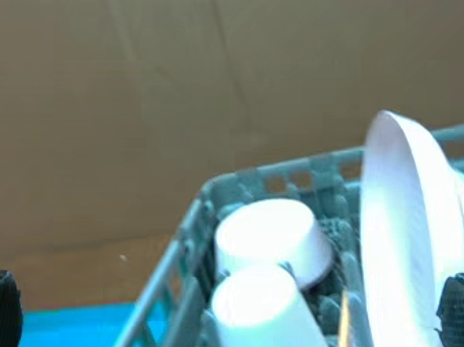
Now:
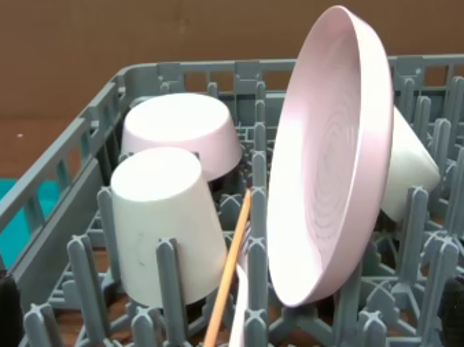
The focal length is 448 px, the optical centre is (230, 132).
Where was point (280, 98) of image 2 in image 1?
[359, 189]
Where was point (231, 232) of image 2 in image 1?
[335, 338]
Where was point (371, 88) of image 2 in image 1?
[438, 198]
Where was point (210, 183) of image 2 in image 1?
[305, 291]
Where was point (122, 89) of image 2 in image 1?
[208, 203]
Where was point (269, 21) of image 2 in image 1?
[334, 113]
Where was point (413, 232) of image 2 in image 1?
out of view
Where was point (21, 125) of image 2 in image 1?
[122, 247]
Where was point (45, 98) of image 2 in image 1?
[141, 218]
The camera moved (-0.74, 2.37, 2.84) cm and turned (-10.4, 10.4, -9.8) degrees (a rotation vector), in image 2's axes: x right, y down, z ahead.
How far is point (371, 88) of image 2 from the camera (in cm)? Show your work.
Same point in image 1: (438, 198)
Lens distortion: small
Without the rotation = (438, 198) rotated by (10.4, -10.4, 9.8) degrees = (338, 140)
Parallax in y = 140 − 88 = 52 px
Pixels from centre = 140 − 132 = 8 px
Depth = (focal length × move down − pixels from centre × move ahead) ÷ parallax = (448 × 2.37 − 8 × 2.84) ÷ 52 = (1061.76 − 22.72) ÷ 52 = 1039.04 ÷ 52 = 20.0 cm
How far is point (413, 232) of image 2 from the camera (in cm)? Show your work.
Same point in image 1: out of view, so can't triangulate
Depth ≈ 29.5 cm
